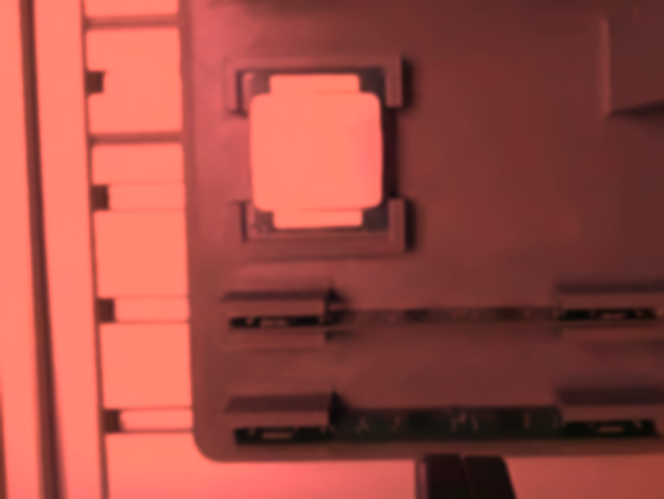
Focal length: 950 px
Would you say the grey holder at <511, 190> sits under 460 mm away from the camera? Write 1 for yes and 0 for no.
1

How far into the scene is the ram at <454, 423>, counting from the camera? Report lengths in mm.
313

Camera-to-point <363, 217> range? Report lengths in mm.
308

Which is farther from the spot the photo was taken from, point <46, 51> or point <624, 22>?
point <46, 51>

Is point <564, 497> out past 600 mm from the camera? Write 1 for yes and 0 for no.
0

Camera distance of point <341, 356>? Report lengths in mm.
325

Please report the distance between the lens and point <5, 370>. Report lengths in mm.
343

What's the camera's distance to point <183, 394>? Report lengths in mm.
339

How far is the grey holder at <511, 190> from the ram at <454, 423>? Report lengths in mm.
80

